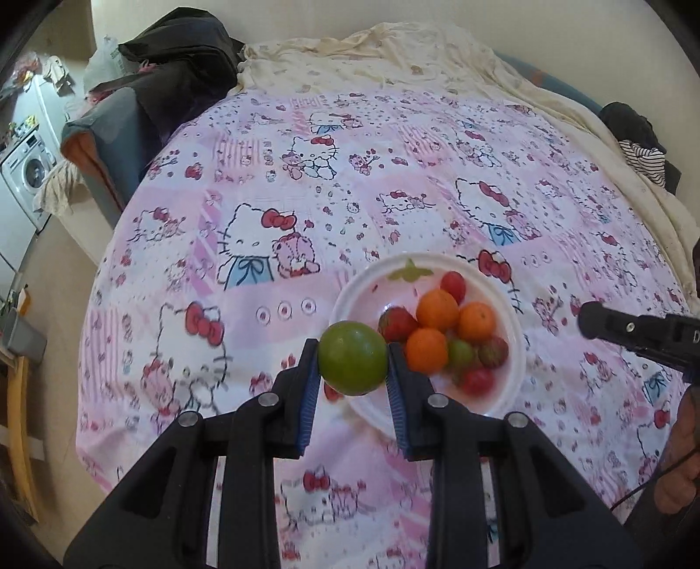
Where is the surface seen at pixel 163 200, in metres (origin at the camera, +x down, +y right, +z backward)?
(-0.106, -0.248, -0.280)

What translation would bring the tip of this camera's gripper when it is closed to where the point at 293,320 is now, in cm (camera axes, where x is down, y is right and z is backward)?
(0.2, -5.4, -11.5)

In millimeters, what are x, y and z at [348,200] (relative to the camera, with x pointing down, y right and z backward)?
(-106, -5, -346)

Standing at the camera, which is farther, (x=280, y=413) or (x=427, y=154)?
(x=427, y=154)

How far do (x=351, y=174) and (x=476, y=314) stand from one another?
0.882 ft

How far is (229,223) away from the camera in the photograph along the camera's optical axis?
0.302 m

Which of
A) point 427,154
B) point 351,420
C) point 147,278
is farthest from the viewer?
point 427,154

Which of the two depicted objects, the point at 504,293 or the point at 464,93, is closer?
the point at 504,293

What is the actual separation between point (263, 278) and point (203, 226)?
10.9 cm

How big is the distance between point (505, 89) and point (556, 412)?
1.168m

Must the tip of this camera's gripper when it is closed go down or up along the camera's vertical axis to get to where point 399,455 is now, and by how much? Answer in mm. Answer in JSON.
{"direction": "down", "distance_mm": 110}

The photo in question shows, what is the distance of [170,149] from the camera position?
0.999 feet

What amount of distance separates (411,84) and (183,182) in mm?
815

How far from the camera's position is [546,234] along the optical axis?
1.059ft

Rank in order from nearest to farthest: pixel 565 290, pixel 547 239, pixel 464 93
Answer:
pixel 565 290 → pixel 547 239 → pixel 464 93

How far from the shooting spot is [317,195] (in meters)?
0.346

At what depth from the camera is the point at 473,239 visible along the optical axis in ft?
0.979

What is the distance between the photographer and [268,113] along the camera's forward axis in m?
0.507

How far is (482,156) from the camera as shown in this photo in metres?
0.434

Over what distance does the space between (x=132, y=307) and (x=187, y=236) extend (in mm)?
103

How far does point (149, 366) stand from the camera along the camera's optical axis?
19.3 centimetres

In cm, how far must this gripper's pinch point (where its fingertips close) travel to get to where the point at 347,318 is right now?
11.6

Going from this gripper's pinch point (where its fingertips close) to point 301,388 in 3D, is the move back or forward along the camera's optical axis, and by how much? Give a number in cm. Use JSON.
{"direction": "back", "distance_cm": 4.5}

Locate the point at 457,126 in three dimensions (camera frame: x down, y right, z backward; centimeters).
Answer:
(-34.2, 23.3, -49.3)

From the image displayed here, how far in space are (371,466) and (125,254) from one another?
13.24 inches

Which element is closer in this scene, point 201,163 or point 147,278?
point 147,278

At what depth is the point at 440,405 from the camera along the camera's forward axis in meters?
0.073
